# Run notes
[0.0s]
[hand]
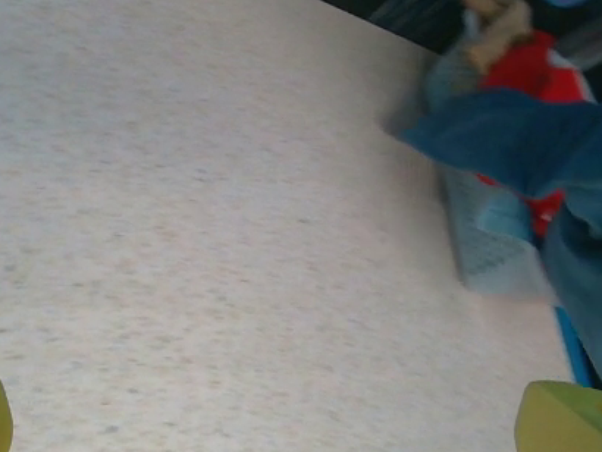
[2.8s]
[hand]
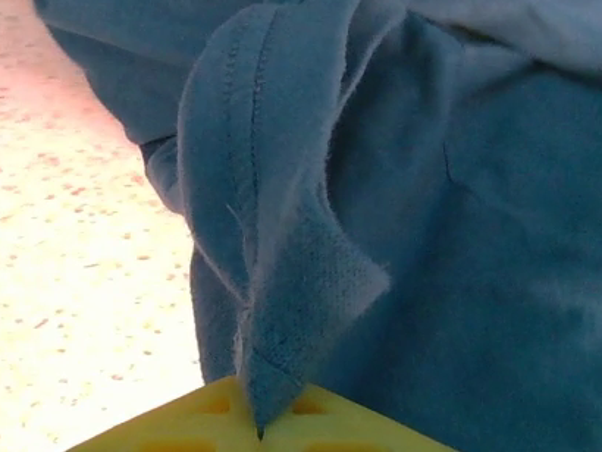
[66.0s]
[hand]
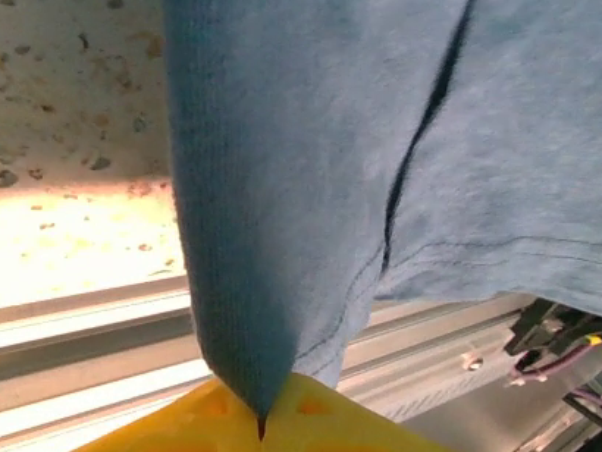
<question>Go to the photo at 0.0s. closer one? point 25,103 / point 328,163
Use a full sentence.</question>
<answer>Of point 25,103 and point 328,163, the camera is closer to point 25,103.</answer>
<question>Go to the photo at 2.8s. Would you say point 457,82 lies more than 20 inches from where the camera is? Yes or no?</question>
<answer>no</answer>
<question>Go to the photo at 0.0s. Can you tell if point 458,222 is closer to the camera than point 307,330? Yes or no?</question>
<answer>no</answer>
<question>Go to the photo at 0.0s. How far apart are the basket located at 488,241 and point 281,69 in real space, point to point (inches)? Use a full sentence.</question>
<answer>Measured point to point, the basket located at 488,241 and point 281,69 are 11 inches apart.</answer>
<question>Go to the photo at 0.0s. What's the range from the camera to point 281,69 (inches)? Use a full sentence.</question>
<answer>From where the picture was taken, point 281,69 is about 22 inches away.</answer>
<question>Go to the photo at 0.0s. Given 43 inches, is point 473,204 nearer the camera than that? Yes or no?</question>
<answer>yes</answer>
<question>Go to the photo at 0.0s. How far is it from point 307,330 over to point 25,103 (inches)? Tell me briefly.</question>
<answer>Going straight from point 307,330 to point 25,103 covers 11 inches.</answer>
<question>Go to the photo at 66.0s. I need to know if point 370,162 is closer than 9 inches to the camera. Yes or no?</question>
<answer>yes</answer>
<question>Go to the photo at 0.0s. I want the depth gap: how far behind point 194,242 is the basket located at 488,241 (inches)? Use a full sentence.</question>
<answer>Along the viewing axis, the basket located at 488,241 lies beyond point 194,242 by 6 inches.</answer>
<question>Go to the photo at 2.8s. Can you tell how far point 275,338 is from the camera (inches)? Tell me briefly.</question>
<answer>Point 275,338 has a depth from the camera of 3 inches.</answer>
